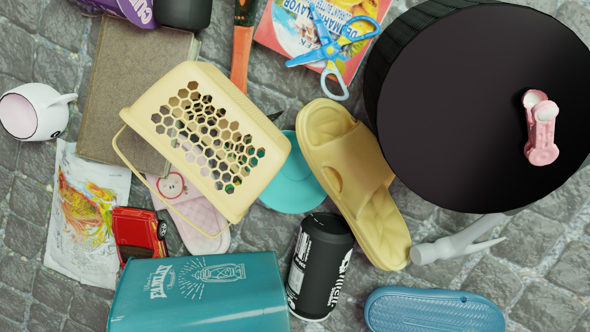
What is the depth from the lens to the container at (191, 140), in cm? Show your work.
Edge pixels: (145, 91), (255, 201)
Physical size across the line of sight ≈ 19.5 cm
Size in pixels = √((255 − 145)² + (201 − 91)²) = 156 px
Focal length ≈ 420 px
Depth = focal length × physical size ÷ size in pixels = 420 × 19.5 ÷ 156 = 52.5 cm
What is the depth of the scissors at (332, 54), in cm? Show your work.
Edge pixels: (369, 16), (329, 98)
Physical size across the line of sight ≈ 11.3 cm
Size in pixels = √((369 − 329)² + (98 − 16)²) = 91 px
Depth = focal length × physical size ÷ size in pixels = 420 × 11.3 ÷ 91 = 52.2 cm
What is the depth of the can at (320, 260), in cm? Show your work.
Edge pixels: (332, 214), (304, 321)
Physical size across the line of sight ≈ 16.3 cm
Size in pixels = √((332 − 304)² + (321 − 214)²) = 111 px
Depth = focal length × physical size ÷ size in pixels = 420 × 16.3 ÷ 111 = 61.7 cm
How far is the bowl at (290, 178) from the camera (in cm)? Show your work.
Edge pixels: (292, 130), (292, 214)
Physical size across the line of sight ≈ 12.1 cm
Size in pixels = 214 − 130 = 84 px
Depth = focal length × physical size ÷ size in pixels = 420 × 12.1 ÷ 84 = 60.5 cm
